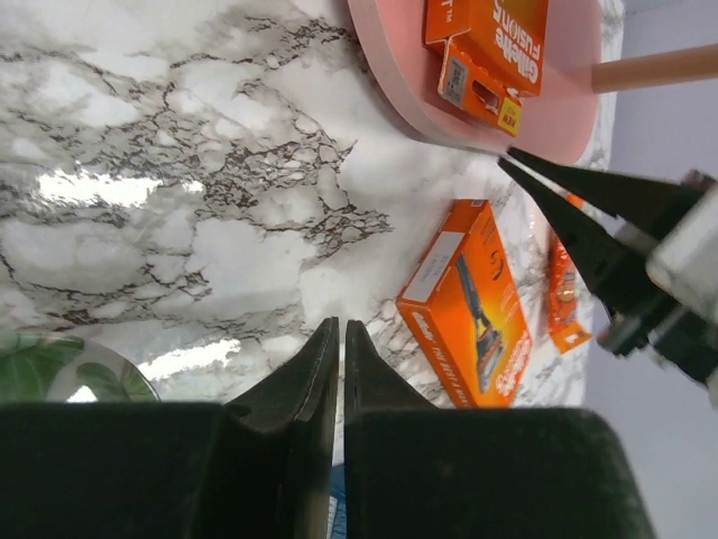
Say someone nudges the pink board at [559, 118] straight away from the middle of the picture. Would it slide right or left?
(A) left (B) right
B

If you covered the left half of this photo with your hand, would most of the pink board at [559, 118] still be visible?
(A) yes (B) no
A

